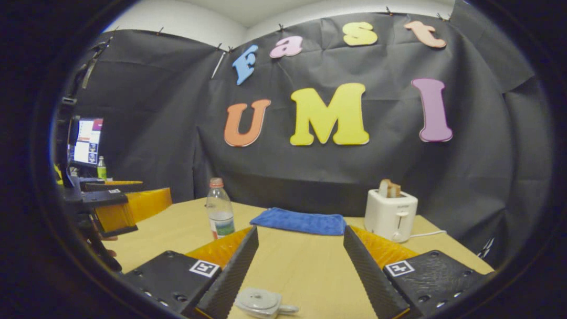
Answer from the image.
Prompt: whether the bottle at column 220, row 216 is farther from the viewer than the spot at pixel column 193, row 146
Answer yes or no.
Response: No

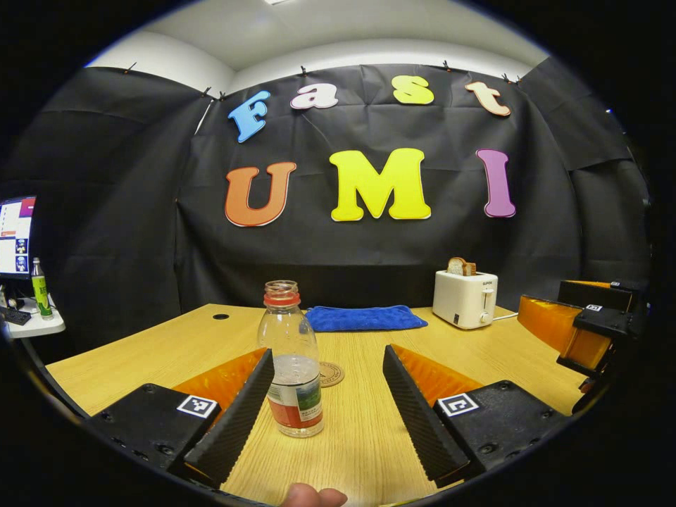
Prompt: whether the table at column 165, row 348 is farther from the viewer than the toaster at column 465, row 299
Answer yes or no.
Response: No

